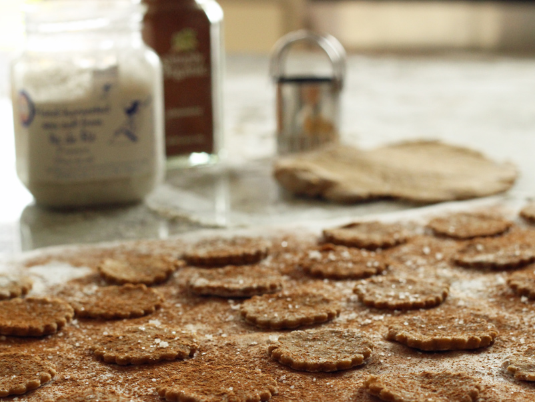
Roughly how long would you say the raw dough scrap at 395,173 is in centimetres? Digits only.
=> 13.3
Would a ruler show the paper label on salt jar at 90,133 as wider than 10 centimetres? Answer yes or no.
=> No.
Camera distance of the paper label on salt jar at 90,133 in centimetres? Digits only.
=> 57.4
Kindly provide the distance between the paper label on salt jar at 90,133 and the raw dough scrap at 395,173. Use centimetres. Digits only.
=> 17.5
